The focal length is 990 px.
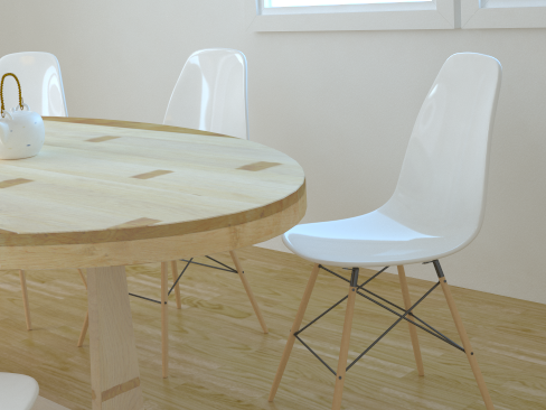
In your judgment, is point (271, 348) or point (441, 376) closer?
point (441, 376)

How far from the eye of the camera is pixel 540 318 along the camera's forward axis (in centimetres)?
324

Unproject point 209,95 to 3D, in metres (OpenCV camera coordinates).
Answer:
(-0.20, -0.35, 3.20)

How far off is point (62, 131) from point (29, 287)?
3.83 ft

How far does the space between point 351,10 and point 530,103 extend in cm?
73

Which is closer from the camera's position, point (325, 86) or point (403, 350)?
point (403, 350)

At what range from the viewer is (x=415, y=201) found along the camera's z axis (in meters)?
2.64

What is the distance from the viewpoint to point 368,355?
118 inches

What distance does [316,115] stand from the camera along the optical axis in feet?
12.6

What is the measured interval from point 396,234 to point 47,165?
2.96 ft

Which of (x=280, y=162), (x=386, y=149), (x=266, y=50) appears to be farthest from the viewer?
(x=266, y=50)

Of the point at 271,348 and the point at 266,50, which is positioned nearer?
the point at 271,348

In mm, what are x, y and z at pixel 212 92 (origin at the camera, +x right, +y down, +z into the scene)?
(-197, -365, 3198)

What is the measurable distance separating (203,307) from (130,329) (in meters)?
1.28

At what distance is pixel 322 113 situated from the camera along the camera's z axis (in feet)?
12.5

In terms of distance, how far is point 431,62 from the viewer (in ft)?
11.3

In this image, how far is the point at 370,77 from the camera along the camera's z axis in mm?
3620

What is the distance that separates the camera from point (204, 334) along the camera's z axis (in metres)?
3.22

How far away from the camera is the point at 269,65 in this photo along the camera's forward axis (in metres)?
3.93

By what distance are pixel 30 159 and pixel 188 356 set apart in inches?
36.9

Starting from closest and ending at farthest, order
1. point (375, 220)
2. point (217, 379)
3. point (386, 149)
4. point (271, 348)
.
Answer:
point (375, 220)
point (217, 379)
point (271, 348)
point (386, 149)

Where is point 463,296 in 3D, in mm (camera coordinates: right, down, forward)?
(638, 305, 3476)

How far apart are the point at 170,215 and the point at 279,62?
2.23m
